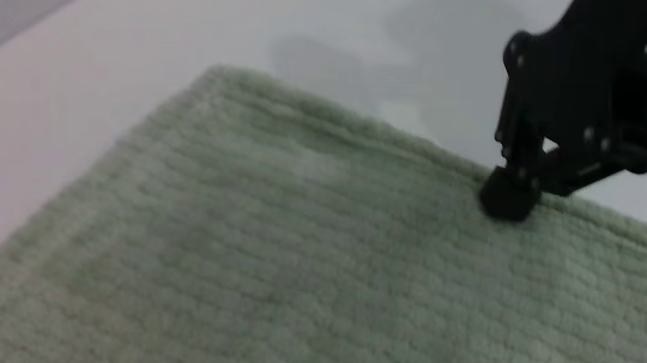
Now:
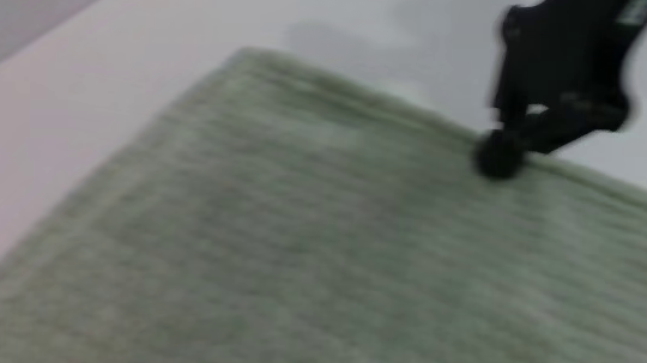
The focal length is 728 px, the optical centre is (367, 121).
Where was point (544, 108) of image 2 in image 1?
[554, 145]
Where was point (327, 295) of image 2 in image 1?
[308, 354]
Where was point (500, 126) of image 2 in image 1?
[502, 162]
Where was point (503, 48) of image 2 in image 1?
[506, 77]
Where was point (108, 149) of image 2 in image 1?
[60, 180]
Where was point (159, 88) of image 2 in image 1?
[122, 110]
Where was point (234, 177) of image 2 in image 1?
[203, 214]
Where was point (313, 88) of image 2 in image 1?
[294, 112]
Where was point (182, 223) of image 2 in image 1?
[142, 269]
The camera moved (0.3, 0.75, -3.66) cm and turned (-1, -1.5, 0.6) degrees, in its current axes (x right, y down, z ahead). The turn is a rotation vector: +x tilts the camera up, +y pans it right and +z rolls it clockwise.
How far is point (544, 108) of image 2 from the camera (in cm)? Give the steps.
Match in image 1: (554, 145)
Lens distortion: small
Corrected for the turn = (554, 145) rotated by (1, 1.5, -0.6) degrees = (575, 130)
Disparity in x = 575 - 544 = 31 px
Pixels from centre = 575 - 367 = 208 px
Depth = (focal length * move right - pixels from centre * move ahead) / disparity = (728 * 0.3 - 208 * (-3.66)) / 31 = (218.4 - (-761.28)) / 31 = 979.68 / 31 = 31.6 cm
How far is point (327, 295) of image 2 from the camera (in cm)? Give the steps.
Match in image 1: (308, 354)
Lens distortion: small
Corrected for the turn = (308, 354) rotated by (1, 1.5, -0.6) degrees = (330, 340)
Disparity in y = 340 - 295 = 45 px
Pixels from centre = 340 - 121 = 219 px
Depth = (focal length * move down - pixels from centre * move ahead) / disparity = (728 * 0.75 - 219 * (-3.66)) / 45 = (546 - (-801.54)) / 45 = 1347.54 / 45 = 29.9 cm
